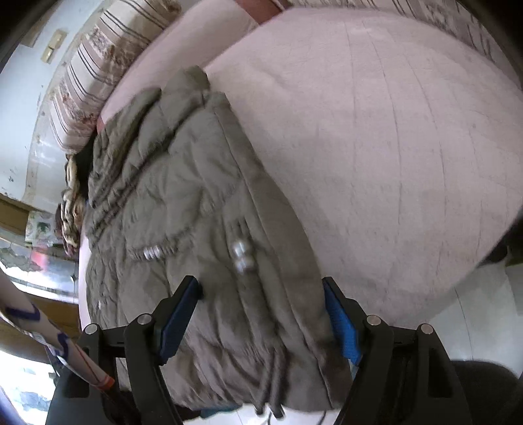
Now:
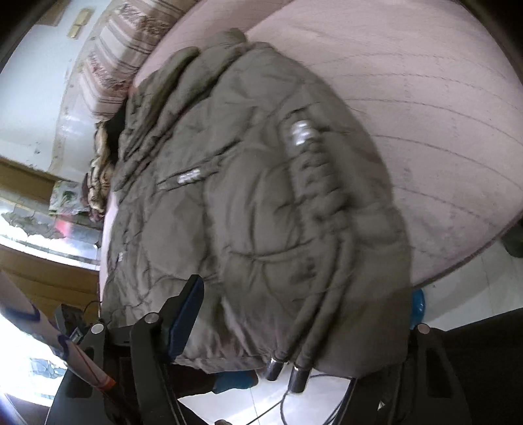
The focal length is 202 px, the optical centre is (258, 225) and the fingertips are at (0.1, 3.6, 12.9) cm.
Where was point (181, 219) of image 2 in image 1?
[151, 296]
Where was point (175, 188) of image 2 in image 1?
[141, 261]
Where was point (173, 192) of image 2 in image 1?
[140, 265]
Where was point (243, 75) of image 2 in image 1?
[194, 148]
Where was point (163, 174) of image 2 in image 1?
[130, 242]
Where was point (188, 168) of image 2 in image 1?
[151, 244]
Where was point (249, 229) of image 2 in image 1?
[214, 329]
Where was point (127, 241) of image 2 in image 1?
[105, 294]
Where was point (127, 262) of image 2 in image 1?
[108, 315]
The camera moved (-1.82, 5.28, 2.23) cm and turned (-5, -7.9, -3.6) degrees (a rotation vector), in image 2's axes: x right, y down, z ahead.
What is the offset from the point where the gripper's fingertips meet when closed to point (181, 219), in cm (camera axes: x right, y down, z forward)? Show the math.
Match in image 1: (151, 296)
Lens distortion: too large to triangulate
Depth ≈ 17.0 cm
Right of the camera ≈ -6.8 cm
Down from the camera ≈ -0.5 cm
Offset = (right, down, depth) − fingertips = (-6.8, -0.5, 17.0) − (0.1, 3.6, 12.9) = (-6.9, -4.1, 4.1) cm
Between the fingers? no
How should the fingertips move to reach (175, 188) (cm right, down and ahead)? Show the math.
Match in image 1: (141, 261)
Lens distortion: too large to triangulate
Depth ≈ 18.9 cm
Right of the camera ≈ -8.4 cm
Down from the camera ≈ -3.7 cm
Offset = (right, down, depth) − fingertips = (-8.4, -3.7, 18.9) − (0.1, 3.6, 12.9) = (-8.5, -7.3, 6.0) cm
Between the fingers? no
